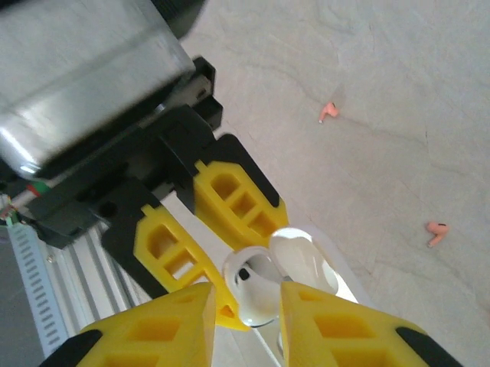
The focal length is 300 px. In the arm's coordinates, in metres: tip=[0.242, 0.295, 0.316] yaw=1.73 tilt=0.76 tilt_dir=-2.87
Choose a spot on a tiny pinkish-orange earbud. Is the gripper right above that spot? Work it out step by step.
Tiny pinkish-orange earbud: at (329, 110)
Spot straight below the gripper: (250, 294)
Error right in the picture ≈ 0.090 m
Error up in the picture ≈ 0.227 m
Picture right, in the arm's axes = (cos(yaw), sin(yaw)) = (cos(1.73), sin(1.73)) = (-0.159, 0.987)
Picture up, in the arm's axes = (-sin(yaw), cos(yaw)) = (-0.987, -0.159)
Move = error right × picture right + error up × picture up = 0.090 × (-0.159, 0.987) + 0.227 × (-0.987, -0.159) = (-0.238, 0.053) m
Goal = tip + move = (0.242, 0.295) + (-0.238, 0.053) = (0.004, 0.348) m
Length of the move = √((-0.238)² + 0.053²) = 0.244 m
Lined up (within 0.02 m)? 0.244 ≥ 0.02, so no
